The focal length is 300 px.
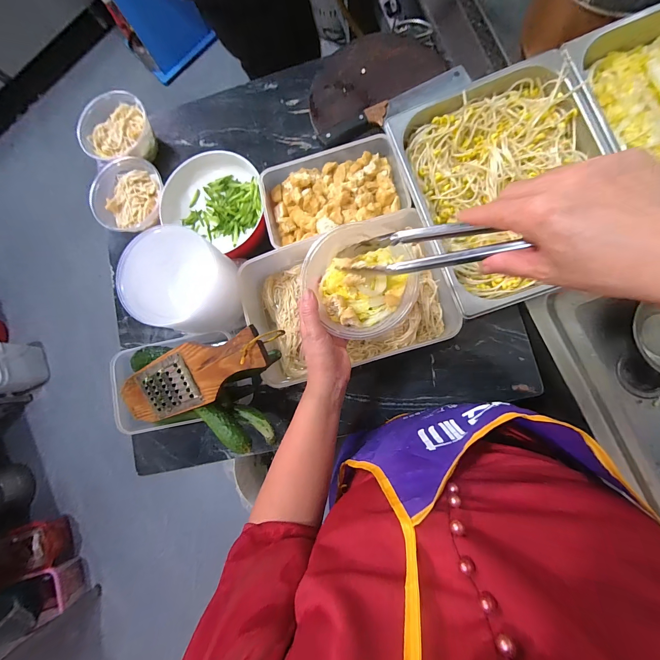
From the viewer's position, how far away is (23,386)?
1.353 m

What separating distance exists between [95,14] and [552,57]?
8.074 feet

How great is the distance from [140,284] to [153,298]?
0.085ft

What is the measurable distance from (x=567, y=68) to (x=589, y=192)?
0.426 m

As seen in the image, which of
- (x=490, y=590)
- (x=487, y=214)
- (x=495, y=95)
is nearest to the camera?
(x=490, y=590)

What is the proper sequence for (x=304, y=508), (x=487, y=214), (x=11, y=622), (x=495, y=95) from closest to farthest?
(x=487, y=214) → (x=304, y=508) → (x=495, y=95) → (x=11, y=622)

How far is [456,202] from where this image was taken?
1.461 feet

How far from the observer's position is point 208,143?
630 millimetres

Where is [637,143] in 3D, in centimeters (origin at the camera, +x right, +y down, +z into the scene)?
(43.9, -26.6, 42.4)

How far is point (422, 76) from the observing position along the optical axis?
561mm

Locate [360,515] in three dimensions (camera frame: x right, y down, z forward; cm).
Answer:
(2.6, 15.8, 25.4)

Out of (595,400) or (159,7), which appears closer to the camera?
(595,400)

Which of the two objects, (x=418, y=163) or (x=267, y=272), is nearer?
(x=418, y=163)

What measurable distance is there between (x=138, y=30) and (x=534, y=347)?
2.109 m

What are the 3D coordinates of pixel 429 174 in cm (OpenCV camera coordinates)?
(15.6, -24.3, 46.5)

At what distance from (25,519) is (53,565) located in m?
0.261

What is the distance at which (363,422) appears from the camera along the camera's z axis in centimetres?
53.1

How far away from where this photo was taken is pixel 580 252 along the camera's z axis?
0.177 m

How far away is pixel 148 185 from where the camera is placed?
0.578 m

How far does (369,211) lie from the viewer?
50.6 centimetres

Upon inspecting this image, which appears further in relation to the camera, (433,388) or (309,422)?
(433,388)

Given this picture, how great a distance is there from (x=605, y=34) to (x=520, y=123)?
16.4 centimetres

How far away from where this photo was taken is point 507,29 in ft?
2.273
